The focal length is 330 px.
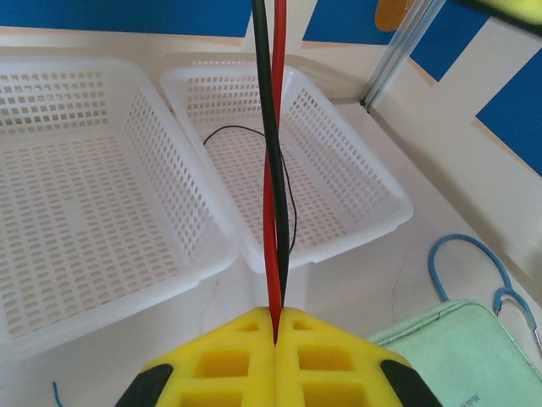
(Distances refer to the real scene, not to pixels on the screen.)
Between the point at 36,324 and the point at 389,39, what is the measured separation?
32.06 inches

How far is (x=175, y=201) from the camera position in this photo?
0.415 m

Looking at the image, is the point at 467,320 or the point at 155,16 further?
the point at 155,16

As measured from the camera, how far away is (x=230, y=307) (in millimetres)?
405

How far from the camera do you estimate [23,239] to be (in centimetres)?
37.1

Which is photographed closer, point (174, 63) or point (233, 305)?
point (233, 305)

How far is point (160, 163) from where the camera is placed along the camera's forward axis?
1.421ft

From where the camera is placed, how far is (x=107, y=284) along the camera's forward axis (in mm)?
371

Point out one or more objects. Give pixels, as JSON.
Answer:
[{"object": "thick light-blue cord", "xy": [458, 237]}, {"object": "thin black cable", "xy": [236, 126]}]

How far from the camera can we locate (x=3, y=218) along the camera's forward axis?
0.379 m

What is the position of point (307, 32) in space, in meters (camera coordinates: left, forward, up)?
(-0.068, 0.623, 0.320)

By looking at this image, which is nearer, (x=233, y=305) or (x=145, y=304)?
(x=145, y=304)

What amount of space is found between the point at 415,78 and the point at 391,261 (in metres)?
0.464

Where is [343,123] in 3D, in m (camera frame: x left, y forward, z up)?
(-0.116, 0.538, 0.128)

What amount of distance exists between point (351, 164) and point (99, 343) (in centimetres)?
41.4

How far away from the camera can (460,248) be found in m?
0.604

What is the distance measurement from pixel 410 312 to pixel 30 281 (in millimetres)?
483

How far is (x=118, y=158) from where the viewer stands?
1.571 ft
